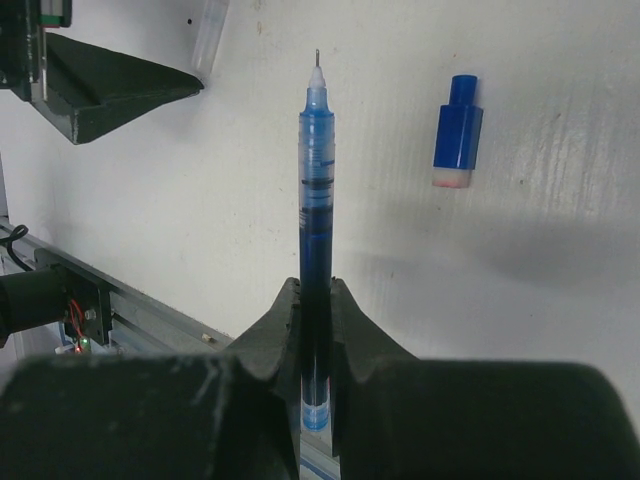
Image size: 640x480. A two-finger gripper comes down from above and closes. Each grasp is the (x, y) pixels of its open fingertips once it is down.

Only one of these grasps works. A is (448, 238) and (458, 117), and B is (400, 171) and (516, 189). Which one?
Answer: B

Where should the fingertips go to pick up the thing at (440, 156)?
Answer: [[419, 129], [510, 138]]

